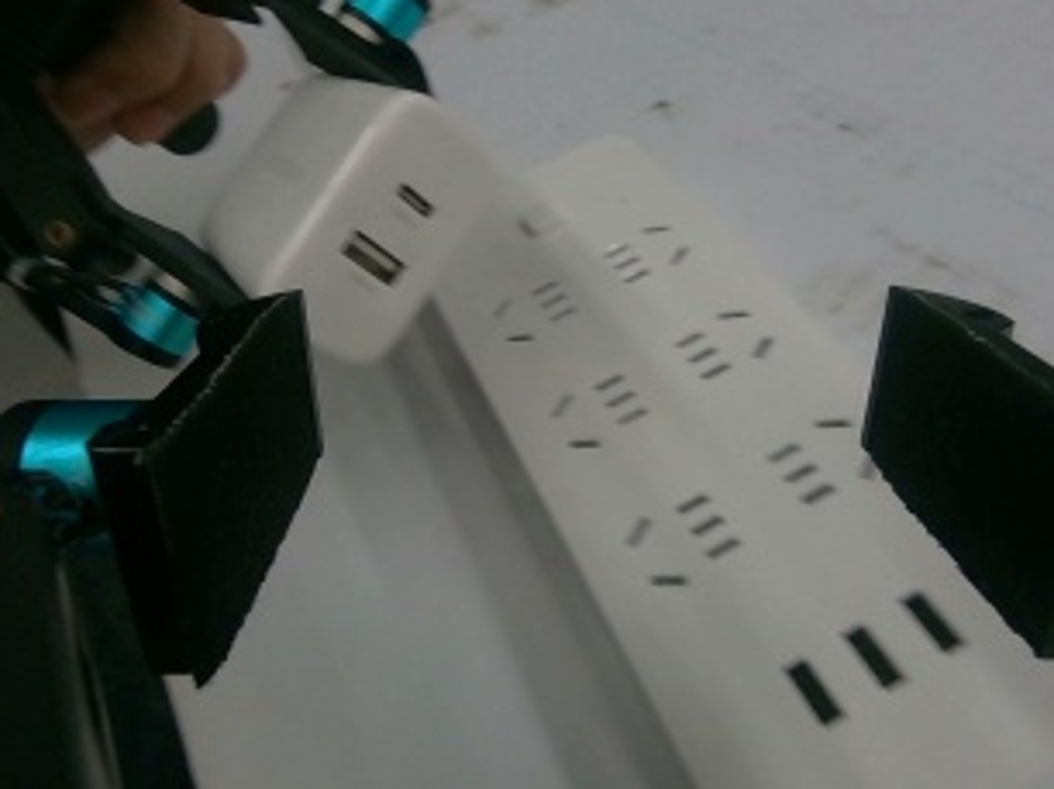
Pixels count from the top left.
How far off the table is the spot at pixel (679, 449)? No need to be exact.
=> approximately 1 in
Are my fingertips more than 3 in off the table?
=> yes
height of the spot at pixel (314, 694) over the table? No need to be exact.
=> approximately 0 in
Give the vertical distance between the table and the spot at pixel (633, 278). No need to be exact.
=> approximately 1 in
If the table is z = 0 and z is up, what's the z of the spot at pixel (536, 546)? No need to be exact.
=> approximately 0 in
